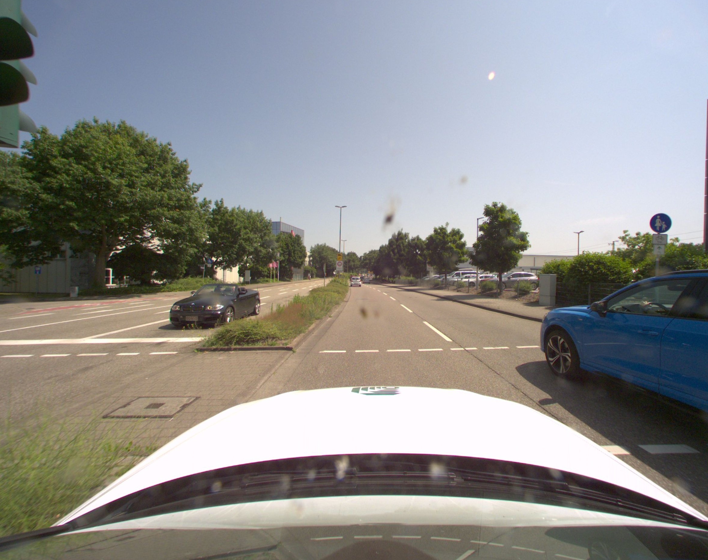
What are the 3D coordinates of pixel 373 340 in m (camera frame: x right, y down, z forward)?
(0.50, 1.45, 7.13)

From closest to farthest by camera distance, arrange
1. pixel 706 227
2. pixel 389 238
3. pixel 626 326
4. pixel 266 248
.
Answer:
pixel 626 326, pixel 706 227, pixel 266 248, pixel 389 238

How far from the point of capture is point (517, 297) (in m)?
16.5

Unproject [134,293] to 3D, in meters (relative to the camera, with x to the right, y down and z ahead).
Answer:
(-20.47, 1.23, 28.83)

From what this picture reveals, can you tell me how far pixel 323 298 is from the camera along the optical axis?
47.5 ft

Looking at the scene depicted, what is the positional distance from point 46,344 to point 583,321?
10827mm

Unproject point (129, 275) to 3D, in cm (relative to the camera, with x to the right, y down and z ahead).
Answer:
(-2390, -47, 3301)

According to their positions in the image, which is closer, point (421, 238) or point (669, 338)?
point (669, 338)

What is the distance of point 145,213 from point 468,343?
1099 inches

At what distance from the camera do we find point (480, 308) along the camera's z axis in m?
13.6

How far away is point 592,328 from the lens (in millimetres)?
3578

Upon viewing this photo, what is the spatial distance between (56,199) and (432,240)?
105 ft

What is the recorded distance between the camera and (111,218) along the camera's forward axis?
79.2ft

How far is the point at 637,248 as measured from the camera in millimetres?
31364

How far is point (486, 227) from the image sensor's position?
18.8 m

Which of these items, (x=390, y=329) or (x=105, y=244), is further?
(x=105, y=244)

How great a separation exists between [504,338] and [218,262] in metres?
45.9

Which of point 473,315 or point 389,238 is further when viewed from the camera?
point 389,238

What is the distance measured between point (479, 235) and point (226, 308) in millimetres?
16753

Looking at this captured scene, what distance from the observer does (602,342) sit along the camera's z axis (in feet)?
11.2

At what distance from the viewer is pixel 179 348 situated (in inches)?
263

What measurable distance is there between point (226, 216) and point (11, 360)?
37193 millimetres

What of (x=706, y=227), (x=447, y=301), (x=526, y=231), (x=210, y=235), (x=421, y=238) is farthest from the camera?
(x=421, y=238)
